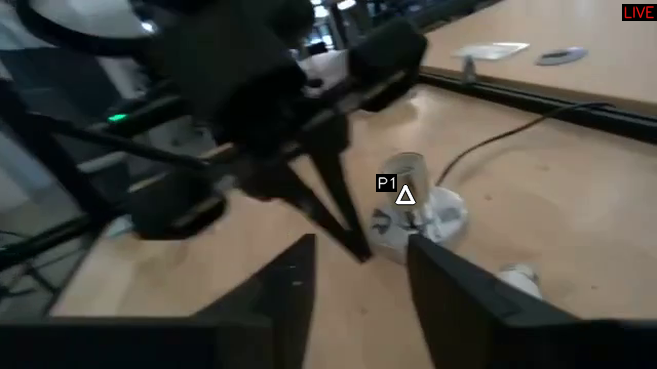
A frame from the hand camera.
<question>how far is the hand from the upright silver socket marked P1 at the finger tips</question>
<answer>approximately 200 millimeters</answer>
